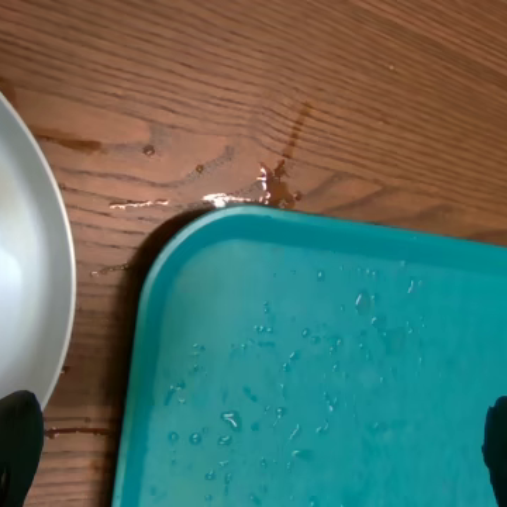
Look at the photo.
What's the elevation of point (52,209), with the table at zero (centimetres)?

2.3 cm.

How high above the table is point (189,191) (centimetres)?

0.0 cm.

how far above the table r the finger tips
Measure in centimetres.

11.8 cm.

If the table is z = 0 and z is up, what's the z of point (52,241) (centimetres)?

2.0 cm.

